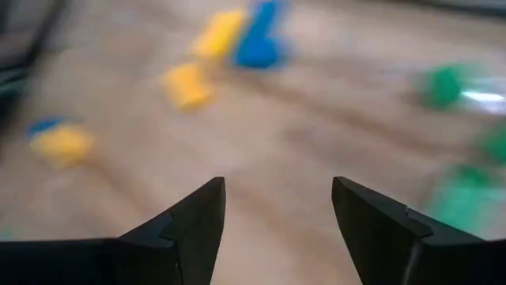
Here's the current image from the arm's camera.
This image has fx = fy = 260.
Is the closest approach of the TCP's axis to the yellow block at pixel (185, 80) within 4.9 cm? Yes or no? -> No.
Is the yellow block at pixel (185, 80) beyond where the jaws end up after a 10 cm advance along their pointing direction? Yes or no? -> Yes.
